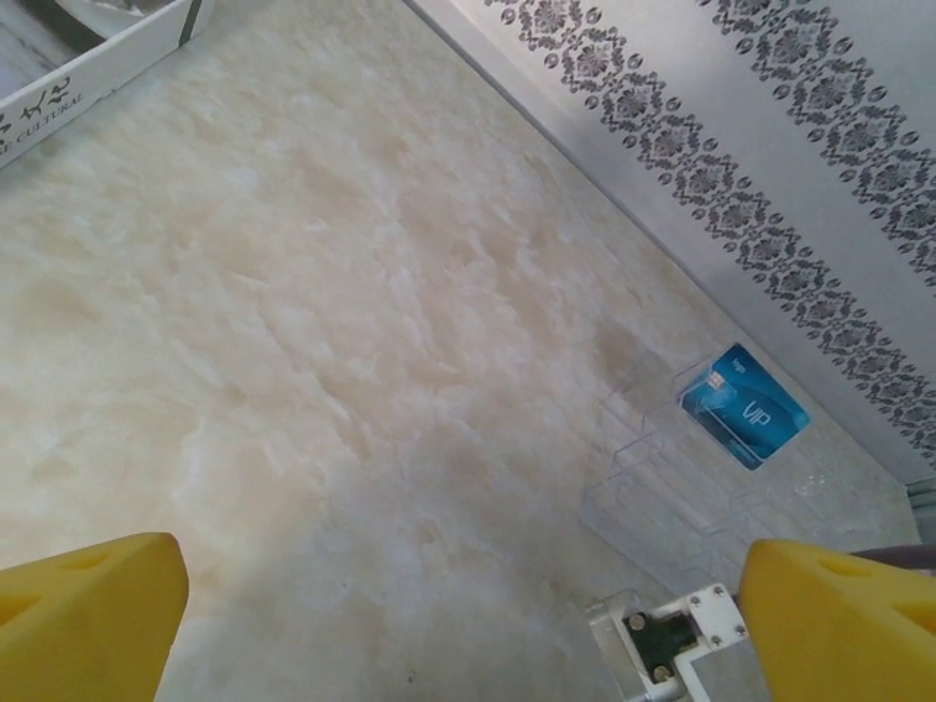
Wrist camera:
<question>If crop_x is updated from the blue card seen at (745, 417)'s center x to the book's center x, does the crop move toward the left or right?</question>
<answer>left</answer>
<question>If a hand at the photo's centre reaches for the book, does it go right or left?</question>
<answer>left</answer>
<question>Scrolling through this picture from its upper end, which of the blue card seen at (745, 417) or the book do you come across first?</question>
<answer>the book</answer>
<question>If you cut the photo in half but wanted to keep the blue card seen at (745, 417), which half would you throw away, right or left?</question>
<answer>left</answer>
<question>Would a line sliding down from the top of the photo reach the book before the blue card seen at (745, 417)?</question>
<answer>yes</answer>
